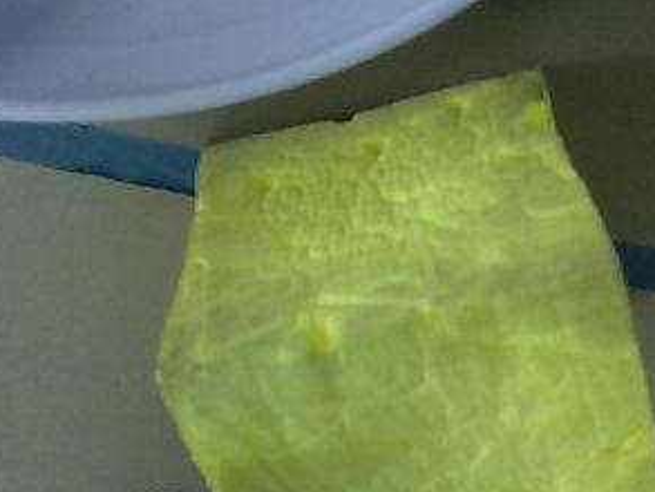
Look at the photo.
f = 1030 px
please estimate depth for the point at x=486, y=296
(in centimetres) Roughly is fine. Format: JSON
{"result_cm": 13}

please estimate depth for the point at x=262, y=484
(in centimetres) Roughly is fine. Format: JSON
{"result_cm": 15}

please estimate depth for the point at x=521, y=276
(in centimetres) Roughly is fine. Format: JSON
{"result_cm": 13}

